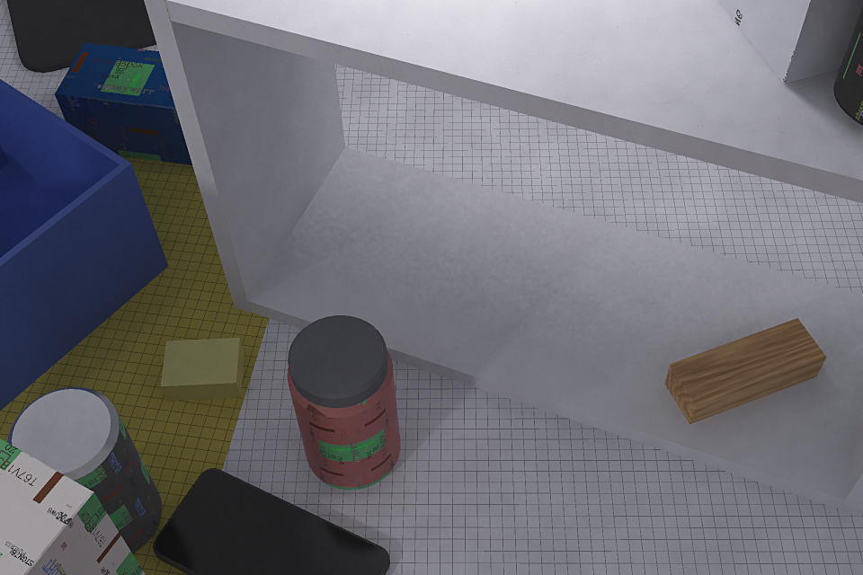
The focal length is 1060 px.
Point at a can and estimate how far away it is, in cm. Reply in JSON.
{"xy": [93, 456], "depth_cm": 62.1}
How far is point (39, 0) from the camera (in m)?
1.055
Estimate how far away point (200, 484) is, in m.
0.734
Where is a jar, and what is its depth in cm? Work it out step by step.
Location: (344, 401)
Endpoints: (295, 409), (395, 395)
Apparent span = sqrt((395 - 295)**2 + (409 - 395)**2) = 101 px
True span ~ 6.3 cm
Distance = focal length * true span / apparent span = 1060 * 6.3 / 101 = 66.1 cm
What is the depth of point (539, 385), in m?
0.768
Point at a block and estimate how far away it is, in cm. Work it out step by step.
Location: (202, 369)
Endpoints: (163, 371), (243, 367)
Apparent span = sqrt((243 - 163)**2 + (371 - 367)**2) = 80 px
True span ~ 5.8 cm
Distance = focal length * true span / apparent span = 1060 * 5.8 / 80 = 76.8 cm
